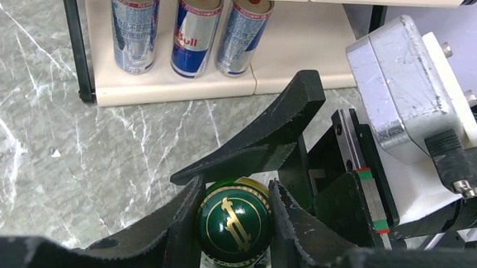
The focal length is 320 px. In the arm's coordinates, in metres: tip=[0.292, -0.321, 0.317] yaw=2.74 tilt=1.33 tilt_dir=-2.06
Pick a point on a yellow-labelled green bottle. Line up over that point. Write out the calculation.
Yellow-labelled green bottle: pixel (232, 209)
Going straight down, the gripper lands at: (171, 255)
Offset right in the image: about -0.013 m (measured parallel to the ground, though from here the point appears right of the landing spot)
Offset up in the image: about -0.021 m (measured parallel to the ground, though from here the point appears above the landing spot)
Image right, in the arm's axes = (cos(yaw), sin(yaw)) = (cos(2.74), sin(2.74)) = (-0.920, 0.391)
Image up, in the arm's axes = (-sin(yaw), cos(yaw)) = (-0.391, -0.920)
Move = offset right * image right + offset up * image up = -0.013 * (-0.920, 0.391) + (-0.021) * (-0.391, -0.920) = (0.020, 0.014) m
Goal = tip + move = (0.292, -0.321) + (0.020, 0.014) = (0.312, -0.307) m
Length of the move = sqrt(0.020^2 + 0.014^2) = 0.024 m
Lined up before the move (within 0.02 m)? 0.024 >= 0.02, so no
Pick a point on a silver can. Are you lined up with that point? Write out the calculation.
Silver can: pixel (134, 11)
Going straight down, the gripper lands at: (171, 255)
Offset right in the image: about -0.080 m
Offset up in the image: about 0.229 m
Image right, in the arm's axes = (cos(yaw), sin(yaw)) = (cos(2.74), sin(2.74)) = (-0.920, 0.391)
Image up, in the arm's axes = (-sin(yaw), cos(yaw)) = (-0.391, -0.920)
Move = offset right * image right + offset up * image up = -0.080 * (-0.920, 0.391) + 0.229 * (-0.391, -0.920) = (-0.016, -0.242) m
Goal = tip + move = (0.292, -0.321) + (-0.016, -0.242) = (0.276, -0.563) m
Length of the move = sqrt((-0.016)^2 + (-0.242)^2) = 0.243 m
Lined up (within 0.02 m)? 0.243 >= 0.02, so no
